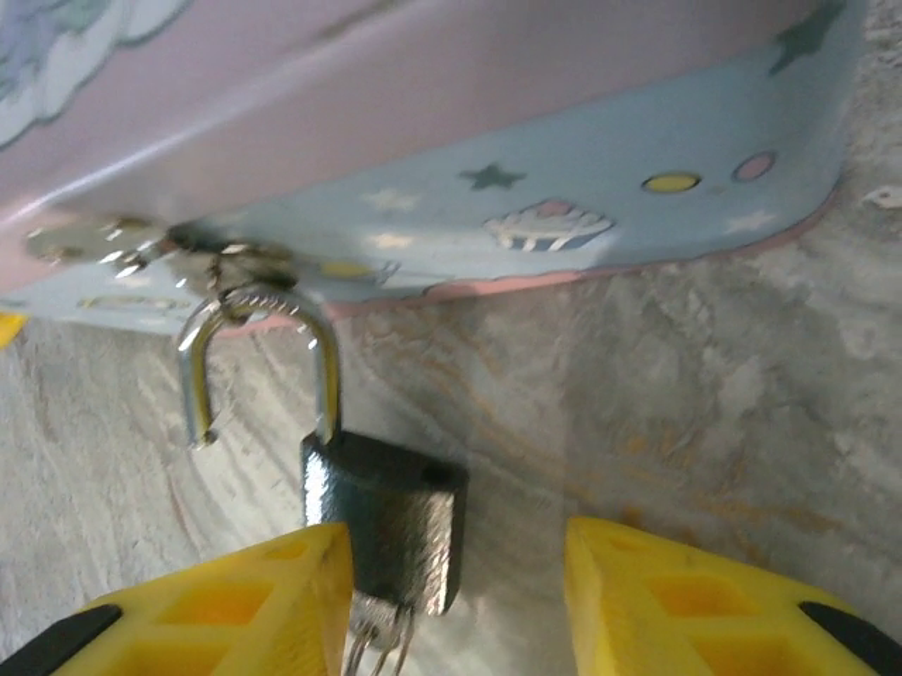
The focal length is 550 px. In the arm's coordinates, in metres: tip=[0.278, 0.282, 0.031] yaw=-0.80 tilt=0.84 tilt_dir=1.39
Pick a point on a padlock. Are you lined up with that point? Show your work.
Padlock: at (399, 499)
Going straight down, the gripper lands at: (498, 536)
Error right in the image ≈ -0.009 m
Error up in the image ≈ 0.008 m
Image right, in the arm's axes = (cos(yaw), sin(yaw)) = (cos(-0.80), sin(-0.80)) = (0.697, -0.717)
Image up, in the arm's axes = (-sin(yaw), cos(yaw)) = (0.717, 0.697)
Move = error right * image right + error up * image up = -0.009 * (0.697, -0.717) + 0.008 * (0.717, 0.697) = (-0.001, 0.012) m
New position = tip + move = (0.278, 0.282) + (-0.001, 0.012) = (0.277, 0.294) m
Distance to move = sqrt((-0.001)^2 + 0.012^2) = 0.012 m
Lined up (within 0.02 m)? 0.012 < 0.02, so yes
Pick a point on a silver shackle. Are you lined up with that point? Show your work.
Silver shackle: at (223, 310)
Going straight down, the gripper lands at: (498, 536)
Error right in the image ≈ -0.022 m
Error up in the image ≈ 0.039 m
Image right, in the arm's axes = (cos(yaw), sin(yaw)) = (cos(-0.80), sin(-0.80)) = (0.697, -0.717)
Image up, in the arm's axes = (-sin(yaw), cos(yaw)) = (0.717, 0.697)
Move = error right * image right + error up * image up = -0.022 * (0.697, -0.717) + 0.039 * (0.717, 0.697) = (0.013, 0.043) m
New position = tip + move = (0.278, 0.282) + (0.013, 0.043) = (0.291, 0.325) m
Distance to move = sqrt(0.013^2 + 0.043^2) = 0.045 m
Lined up (within 0.02 m)? 0.045 >= 0.02, so no
